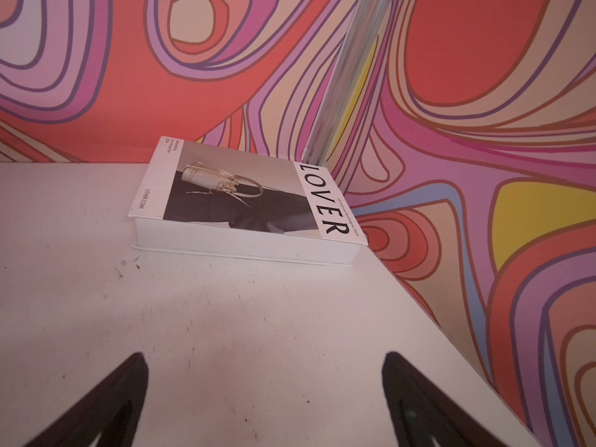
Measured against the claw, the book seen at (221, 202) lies left.
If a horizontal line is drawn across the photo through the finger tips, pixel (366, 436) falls below it.
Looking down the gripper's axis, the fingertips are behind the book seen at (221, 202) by 20.6 cm.
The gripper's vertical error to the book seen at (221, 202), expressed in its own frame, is 2.2 cm down.
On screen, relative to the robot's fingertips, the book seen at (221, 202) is higher.
